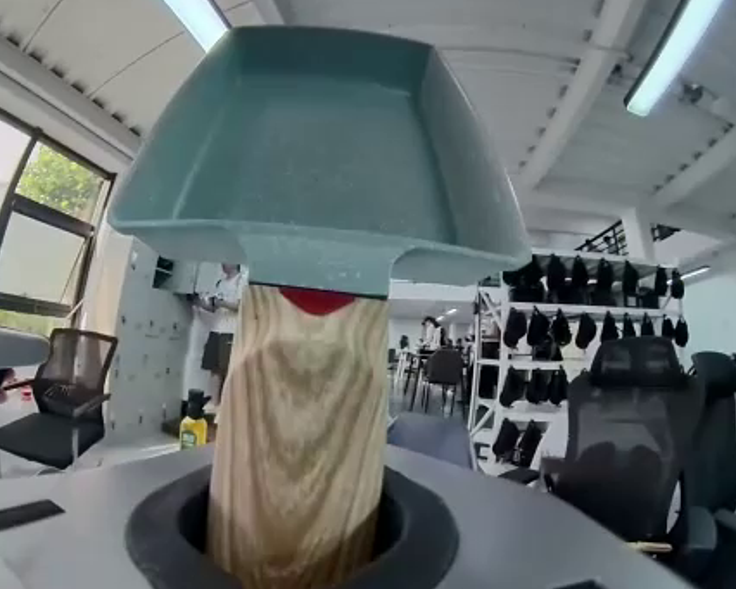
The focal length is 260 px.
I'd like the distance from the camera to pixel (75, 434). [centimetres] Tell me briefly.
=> 56.2 cm from the camera.
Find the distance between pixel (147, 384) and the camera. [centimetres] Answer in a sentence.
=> It's 170.0 cm away.
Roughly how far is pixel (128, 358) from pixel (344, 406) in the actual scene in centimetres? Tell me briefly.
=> Roughly 245.2 cm in a straight line.
